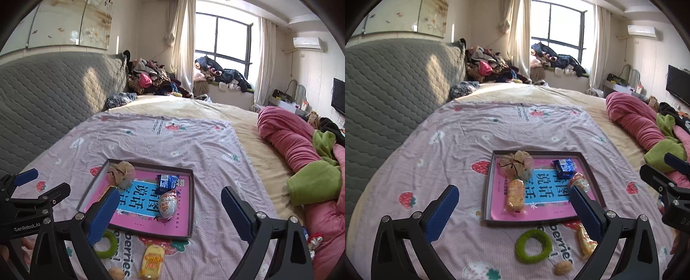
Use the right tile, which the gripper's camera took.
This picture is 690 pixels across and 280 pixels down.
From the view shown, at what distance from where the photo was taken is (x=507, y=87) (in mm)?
1260

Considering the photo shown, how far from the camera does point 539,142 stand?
496mm

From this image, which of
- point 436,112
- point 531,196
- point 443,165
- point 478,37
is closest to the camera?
point 531,196

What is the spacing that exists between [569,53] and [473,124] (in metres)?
3.369

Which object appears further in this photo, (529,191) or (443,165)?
(443,165)

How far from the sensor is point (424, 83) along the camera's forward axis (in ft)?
2.136

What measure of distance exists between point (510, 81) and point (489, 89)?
0.575 metres

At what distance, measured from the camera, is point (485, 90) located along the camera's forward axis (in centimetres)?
115.4

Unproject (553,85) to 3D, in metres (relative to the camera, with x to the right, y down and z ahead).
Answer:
(0.790, -1.299, 2.462)

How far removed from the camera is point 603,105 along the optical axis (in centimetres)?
109.9

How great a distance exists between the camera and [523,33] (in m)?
1.720

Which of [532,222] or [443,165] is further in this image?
[443,165]

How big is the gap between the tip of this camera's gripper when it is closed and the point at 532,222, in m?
0.176

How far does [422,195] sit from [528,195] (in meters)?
0.288

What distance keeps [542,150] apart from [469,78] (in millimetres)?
1466

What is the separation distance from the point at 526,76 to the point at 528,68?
184mm

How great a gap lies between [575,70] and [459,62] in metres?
2.309

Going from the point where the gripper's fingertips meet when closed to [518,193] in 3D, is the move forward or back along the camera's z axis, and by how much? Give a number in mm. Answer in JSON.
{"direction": "forward", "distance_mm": 169}

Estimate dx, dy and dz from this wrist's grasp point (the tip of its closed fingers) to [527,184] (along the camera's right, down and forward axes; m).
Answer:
(0.033, 0.065, 0.226)

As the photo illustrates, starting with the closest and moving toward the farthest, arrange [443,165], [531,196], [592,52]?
[531,196], [443,165], [592,52]

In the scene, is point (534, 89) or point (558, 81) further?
point (558, 81)

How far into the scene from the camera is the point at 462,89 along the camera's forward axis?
3.341 ft

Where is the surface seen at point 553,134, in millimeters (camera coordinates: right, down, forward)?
(161, -59, 549)

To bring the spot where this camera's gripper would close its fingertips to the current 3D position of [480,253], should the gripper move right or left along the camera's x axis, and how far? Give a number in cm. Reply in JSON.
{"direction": "left", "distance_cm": 6.9}

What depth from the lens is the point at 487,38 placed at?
178.7 cm

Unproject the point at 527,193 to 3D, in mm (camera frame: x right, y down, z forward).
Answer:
(32, 119, 333)

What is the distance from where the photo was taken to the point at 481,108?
0.731 metres
